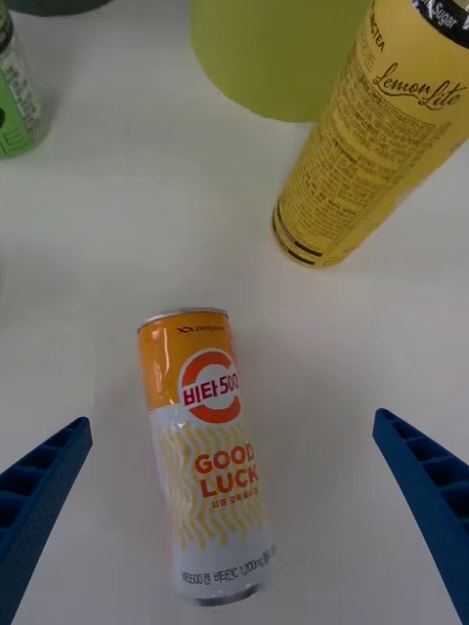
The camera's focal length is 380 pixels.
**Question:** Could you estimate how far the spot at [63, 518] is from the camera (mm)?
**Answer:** About 204mm

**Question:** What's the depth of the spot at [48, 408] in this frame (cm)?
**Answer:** About 21.8cm

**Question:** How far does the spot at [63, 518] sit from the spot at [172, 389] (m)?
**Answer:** About 0.098m

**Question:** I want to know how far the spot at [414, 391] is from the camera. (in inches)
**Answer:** About 10.2in

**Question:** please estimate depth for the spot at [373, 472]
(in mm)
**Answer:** About 239mm

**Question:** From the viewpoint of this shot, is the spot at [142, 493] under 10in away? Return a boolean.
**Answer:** True

